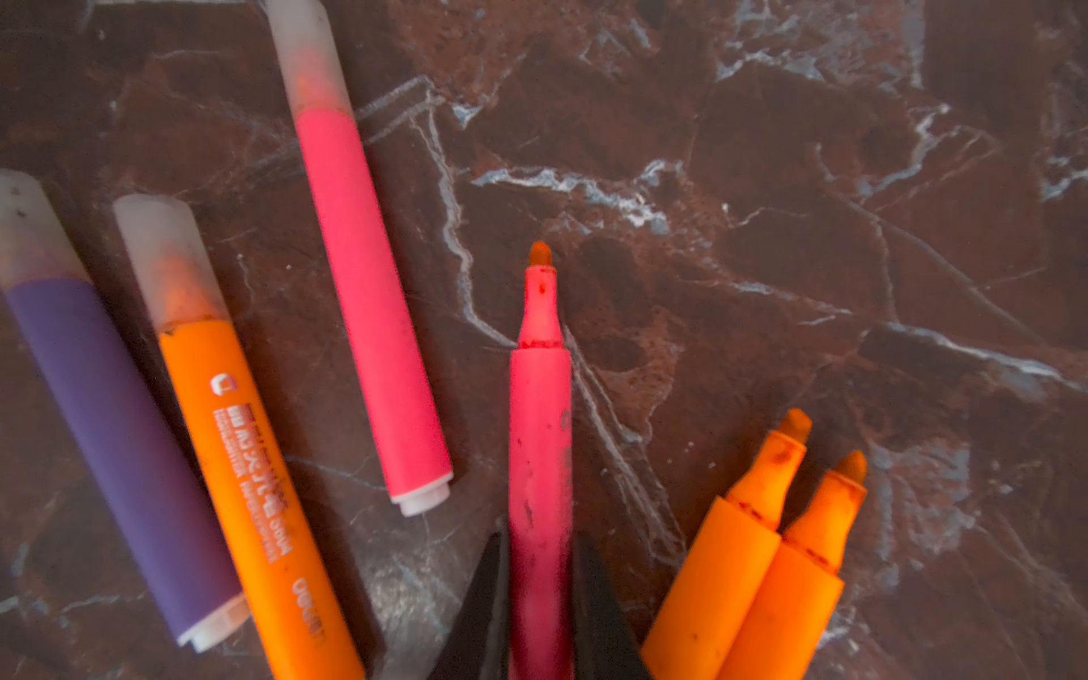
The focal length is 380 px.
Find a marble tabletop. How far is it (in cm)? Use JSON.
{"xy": [765, 236], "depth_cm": 10.3}
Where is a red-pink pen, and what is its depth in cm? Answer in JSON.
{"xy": [540, 412], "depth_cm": 8.5}
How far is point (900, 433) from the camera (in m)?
0.097
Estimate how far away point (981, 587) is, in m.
0.093
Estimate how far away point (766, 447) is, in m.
0.090
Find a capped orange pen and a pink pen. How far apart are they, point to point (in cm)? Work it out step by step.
Capped orange pen: at (247, 471), depth: about 9.2 cm
Pink pen: at (364, 306), depth: about 9.4 cm
Gap across the image: about 4.6 cm
Depth gap = 9.4 - 9.2 = 0.2 cm
Distance = sqrt(gap across the image^2 + depth gap^2) = sqrt(4.6^2 + 0.2^2) = 4.6 cm
